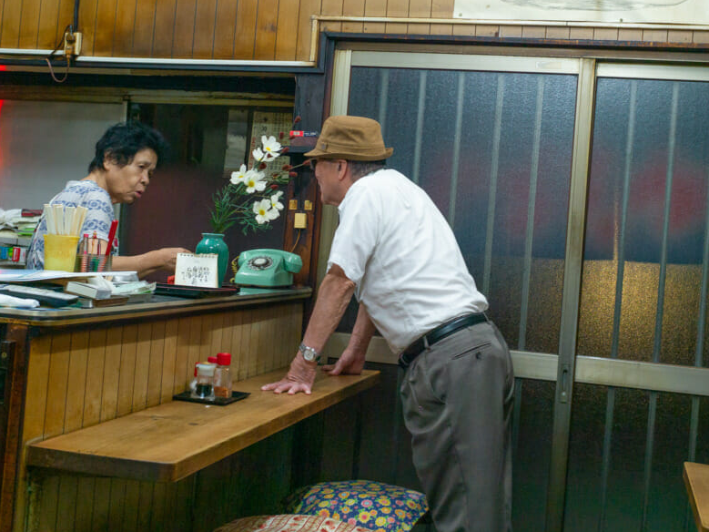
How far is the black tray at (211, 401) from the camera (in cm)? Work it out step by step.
Edges: (172, 397), (247, 397)
Actual span ≈ 22.7 cm
Span in the image = 247 − 172 = 75 px
Focal length ≈ 830 px
Depth = focal length × actual span ÷ span in the image = 830 × 22.7 ÷ 75 = 251.2 cm
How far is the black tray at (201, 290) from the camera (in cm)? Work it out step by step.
Edges: (154, 290), (237, 292)
Actual span ≈ 26.8 cm
Span in the image = √((237 − 154)² + (292 − 290)²) = 83 px
Depth = focal length × actual span ÷ span in the image = 830 × 26.8 ÷ 83 = 268.0 cm
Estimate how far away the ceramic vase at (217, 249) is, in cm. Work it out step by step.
Edges: (220, 233), (220, 287)
Actual span ≈ 19.7 cm
Span in the image = 287 − 233 = 54 px
Depth = focal length × actual span ÷ span in the image = 830 × 19.7 ÷ 54 = 302.8 cm
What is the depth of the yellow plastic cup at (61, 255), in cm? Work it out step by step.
Edges: (61, 234), (61, 271)
Actual span ≈ 9.9 cm
Span in the image = 271 − 234 = 37 px
Depth = focal length × actual span ÷ span in the image = 830 × 9.9 ÷ 37 = 222.1 cm
